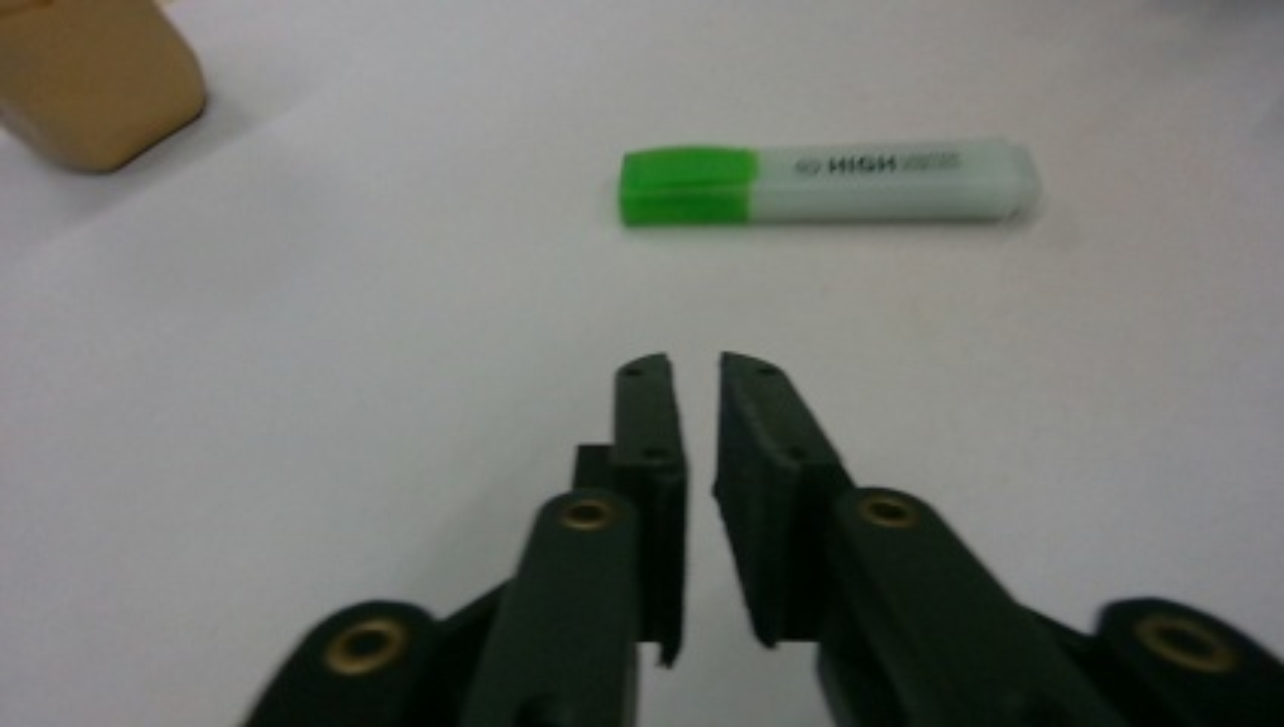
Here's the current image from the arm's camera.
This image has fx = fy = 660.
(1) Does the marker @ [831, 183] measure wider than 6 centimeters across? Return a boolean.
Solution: false
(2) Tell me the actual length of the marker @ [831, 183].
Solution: 12.6 centimeters
